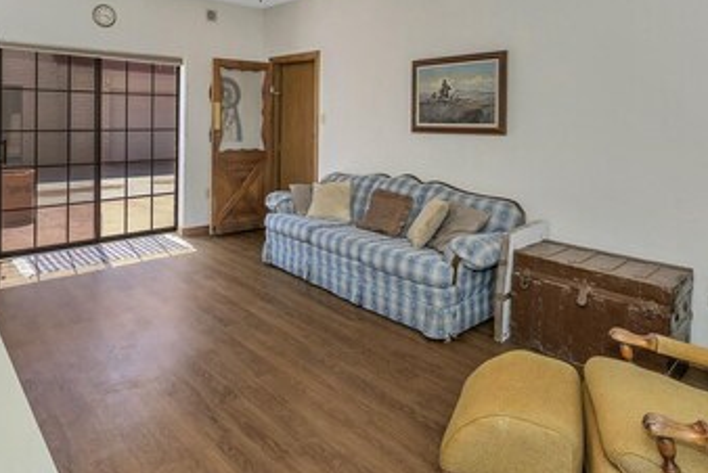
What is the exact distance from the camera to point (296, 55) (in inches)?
207

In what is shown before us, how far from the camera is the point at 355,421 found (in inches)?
98.8

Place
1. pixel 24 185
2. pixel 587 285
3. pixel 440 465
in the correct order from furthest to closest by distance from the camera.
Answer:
pixel 24 185 → pixel 587 285 → pixel 440 465

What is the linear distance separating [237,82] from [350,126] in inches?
64.9

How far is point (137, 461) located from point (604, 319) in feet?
7.90

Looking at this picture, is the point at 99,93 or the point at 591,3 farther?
the point at 99,93

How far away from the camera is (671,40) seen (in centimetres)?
291

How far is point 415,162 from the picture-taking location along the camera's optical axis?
4381 mm

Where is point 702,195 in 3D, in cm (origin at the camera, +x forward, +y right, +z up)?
(298, 187, 26)

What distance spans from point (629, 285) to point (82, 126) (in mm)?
4791

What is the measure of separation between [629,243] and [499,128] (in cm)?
110

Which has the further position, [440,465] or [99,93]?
[99,93]

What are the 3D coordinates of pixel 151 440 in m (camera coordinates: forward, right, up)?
(2.26, -0.87, -0.83)

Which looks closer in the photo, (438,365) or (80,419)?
(80,419)

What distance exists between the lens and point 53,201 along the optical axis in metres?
4.81

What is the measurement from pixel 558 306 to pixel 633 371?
0.99 meters

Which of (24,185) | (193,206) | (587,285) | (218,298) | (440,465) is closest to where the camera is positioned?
(440,465)

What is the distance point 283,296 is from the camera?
158 inches

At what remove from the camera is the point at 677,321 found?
2.95 metres

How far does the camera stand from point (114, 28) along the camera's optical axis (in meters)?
4.48

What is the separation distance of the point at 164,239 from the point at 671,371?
14.5 ft

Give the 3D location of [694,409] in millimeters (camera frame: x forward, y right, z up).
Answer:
(1944, 1113, -543)

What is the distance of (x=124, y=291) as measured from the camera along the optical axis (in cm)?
386
